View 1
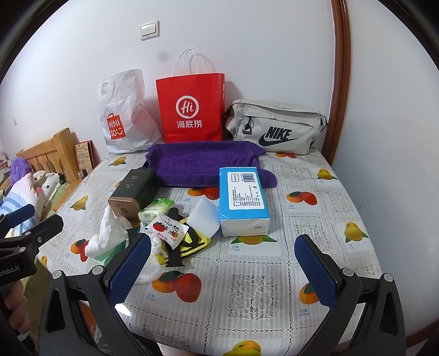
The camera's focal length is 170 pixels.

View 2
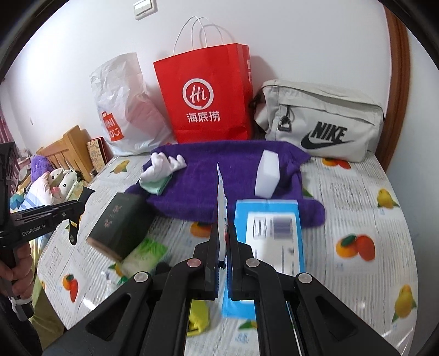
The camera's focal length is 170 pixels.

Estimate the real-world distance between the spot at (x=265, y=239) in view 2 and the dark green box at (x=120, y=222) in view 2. 21.8 centimetres.
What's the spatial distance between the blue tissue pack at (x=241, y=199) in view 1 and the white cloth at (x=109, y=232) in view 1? 26.2 centimetres.
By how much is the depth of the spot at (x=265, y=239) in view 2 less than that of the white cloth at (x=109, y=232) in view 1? 7.1 centimetres.
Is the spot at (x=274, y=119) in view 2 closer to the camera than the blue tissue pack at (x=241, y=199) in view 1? No.
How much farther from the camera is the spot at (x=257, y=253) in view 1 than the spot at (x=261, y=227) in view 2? 8.2 centimetres.
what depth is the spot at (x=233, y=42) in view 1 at 47.2 centimetres.
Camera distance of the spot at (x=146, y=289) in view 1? 21.9 centimetres.
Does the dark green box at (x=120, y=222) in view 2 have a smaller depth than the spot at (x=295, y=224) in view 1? Yes.
